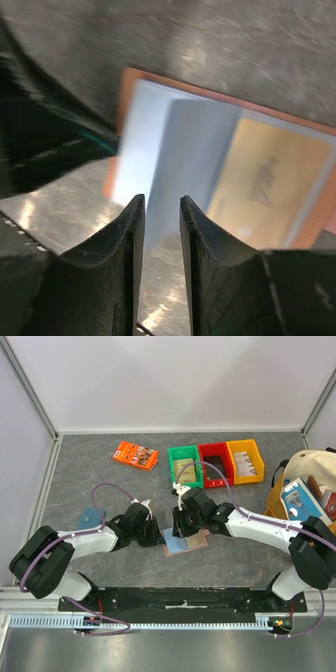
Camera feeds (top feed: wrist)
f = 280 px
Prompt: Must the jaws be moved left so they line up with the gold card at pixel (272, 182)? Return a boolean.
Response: False

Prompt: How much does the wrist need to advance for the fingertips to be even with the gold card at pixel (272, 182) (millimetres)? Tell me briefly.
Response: Approx. 24 mm.

